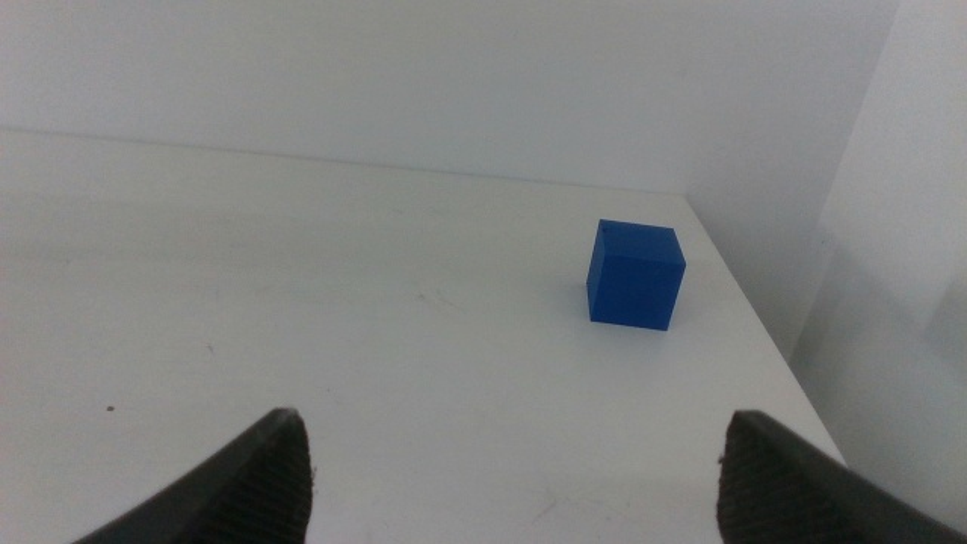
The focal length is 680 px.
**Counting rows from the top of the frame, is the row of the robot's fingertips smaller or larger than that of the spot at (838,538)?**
The row number is smaller for the robot's fingertips.

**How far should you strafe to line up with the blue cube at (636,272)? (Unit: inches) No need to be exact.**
Approximately 3 in right.

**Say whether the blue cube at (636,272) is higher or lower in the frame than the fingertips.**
The blue cube at (636,272) is higher in the frame.

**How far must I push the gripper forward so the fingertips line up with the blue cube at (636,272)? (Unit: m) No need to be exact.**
Around 0.30 m forward.

